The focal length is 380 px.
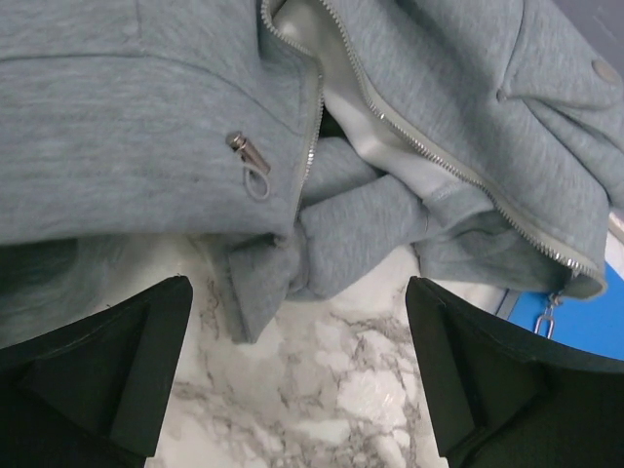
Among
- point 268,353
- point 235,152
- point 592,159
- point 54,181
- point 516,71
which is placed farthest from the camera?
point 268,353

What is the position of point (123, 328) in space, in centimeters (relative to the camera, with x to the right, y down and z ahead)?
(-4.9, 2.3, 9.7)

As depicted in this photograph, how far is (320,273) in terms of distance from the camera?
0.741 ft

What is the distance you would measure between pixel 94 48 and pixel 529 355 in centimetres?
15.8

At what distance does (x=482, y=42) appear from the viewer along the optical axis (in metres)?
0.180

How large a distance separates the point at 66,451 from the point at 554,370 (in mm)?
93

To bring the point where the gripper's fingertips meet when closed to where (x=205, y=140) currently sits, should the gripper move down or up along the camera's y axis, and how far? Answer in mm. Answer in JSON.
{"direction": "up", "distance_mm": 58}

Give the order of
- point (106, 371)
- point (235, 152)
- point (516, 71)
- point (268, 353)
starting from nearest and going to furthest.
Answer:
1. point (106, 371)
2. point (235, 152)
3. point (516, 71)
4. point (268, 353)

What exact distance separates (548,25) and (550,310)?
0.718 ft

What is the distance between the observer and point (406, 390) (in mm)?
294

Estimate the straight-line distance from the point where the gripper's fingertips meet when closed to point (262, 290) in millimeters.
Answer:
82

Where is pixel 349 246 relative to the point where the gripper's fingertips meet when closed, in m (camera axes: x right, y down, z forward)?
(0.027, -0.015, 0.076)

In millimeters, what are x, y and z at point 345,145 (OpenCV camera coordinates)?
(20, -60, 248)

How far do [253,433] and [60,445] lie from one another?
0.687 feet

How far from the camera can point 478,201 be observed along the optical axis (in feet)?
0.710

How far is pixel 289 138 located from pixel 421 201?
8.9cm

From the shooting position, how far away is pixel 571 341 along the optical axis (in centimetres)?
31.9

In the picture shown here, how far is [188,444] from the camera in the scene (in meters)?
0.250

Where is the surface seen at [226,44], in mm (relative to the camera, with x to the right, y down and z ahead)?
(-38, -83, 161)

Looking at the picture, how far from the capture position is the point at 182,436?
0.250 meters

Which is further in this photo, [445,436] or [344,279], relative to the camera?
[344,279]

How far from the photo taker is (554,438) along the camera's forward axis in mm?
63

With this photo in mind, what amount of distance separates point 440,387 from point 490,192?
0.141 metres

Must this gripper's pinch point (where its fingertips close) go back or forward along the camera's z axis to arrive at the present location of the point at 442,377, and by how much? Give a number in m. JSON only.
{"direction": "back", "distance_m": 0.038}

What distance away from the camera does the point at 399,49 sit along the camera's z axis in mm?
198

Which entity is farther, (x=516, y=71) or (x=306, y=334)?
(x=306, y=334)

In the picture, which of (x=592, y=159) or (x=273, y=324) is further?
(x=273, y=324)
